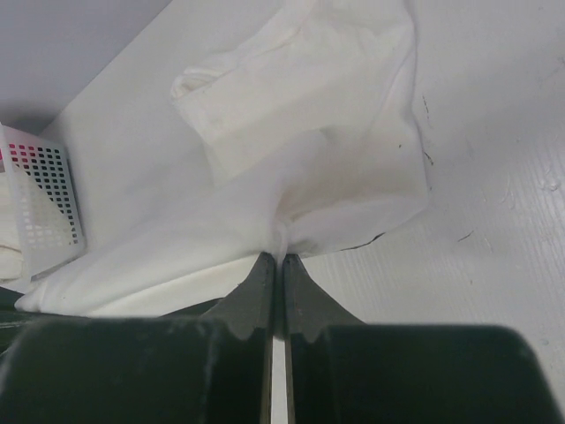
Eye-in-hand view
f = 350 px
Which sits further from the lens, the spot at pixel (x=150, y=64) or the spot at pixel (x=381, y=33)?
Looks like the spot at pixel (x=150, y=64).
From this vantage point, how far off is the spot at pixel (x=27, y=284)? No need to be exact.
0.52 m.
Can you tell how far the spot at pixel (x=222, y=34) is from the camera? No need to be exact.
Its depth is about 0.38 m.
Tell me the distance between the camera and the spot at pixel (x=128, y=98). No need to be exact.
Depth: 0.48 m.
